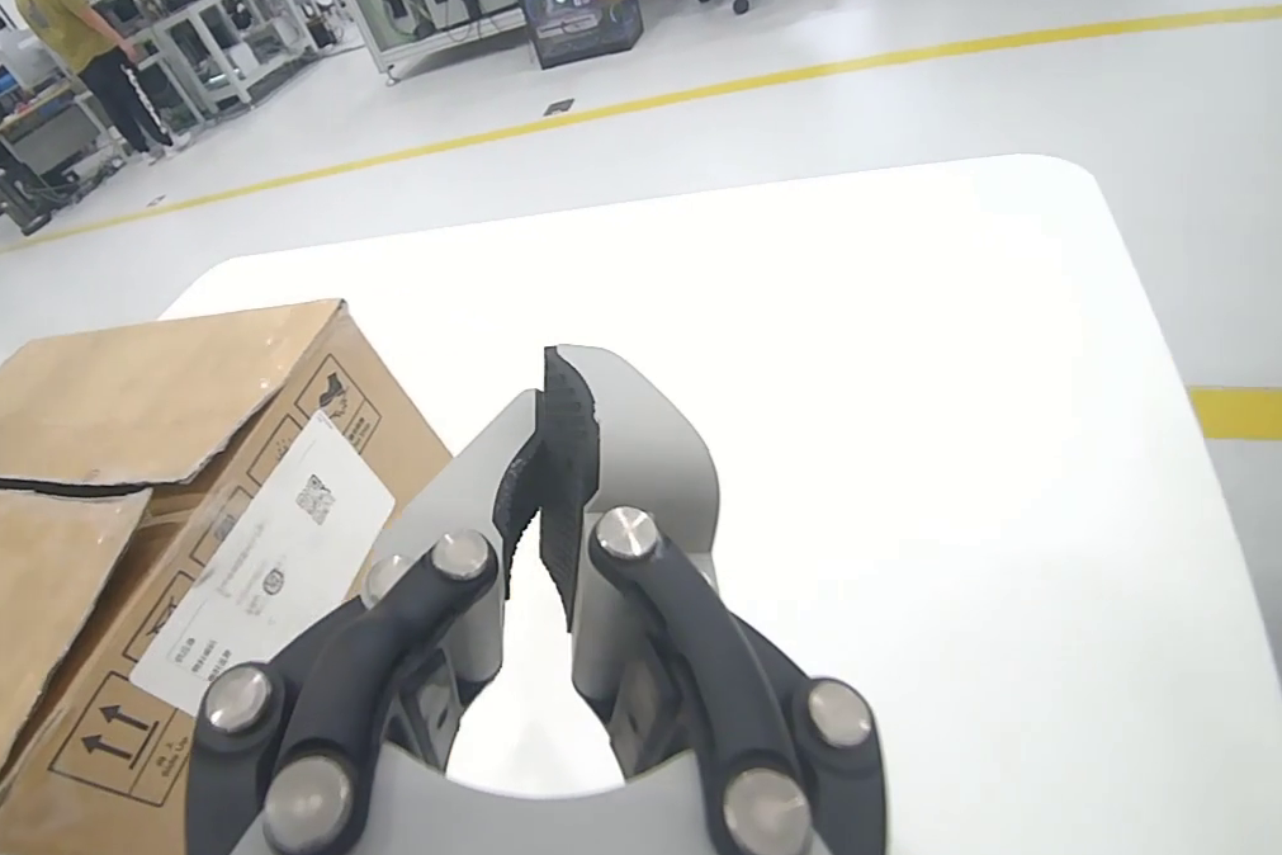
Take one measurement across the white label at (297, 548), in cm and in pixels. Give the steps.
Physical size ~ 12.5 cm
Edges: (181, 708), (362, 461)
Size in pixels = sqrt((362 - 181)**2 + (708 - 461)**2) = 306 px
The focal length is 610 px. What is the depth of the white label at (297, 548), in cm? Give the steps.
Distance from the camera = focal length * physical size / size in pixels = 610 * 12.5 / 306 = 24.9 cm
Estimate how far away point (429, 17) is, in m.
3.246
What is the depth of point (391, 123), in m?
2.999
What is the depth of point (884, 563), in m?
0.282
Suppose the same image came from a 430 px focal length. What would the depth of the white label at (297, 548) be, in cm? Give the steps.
Distance from the camera = focal length * physical size / size in pixels = 430 * 12.5 / 306 = 17.6 cm
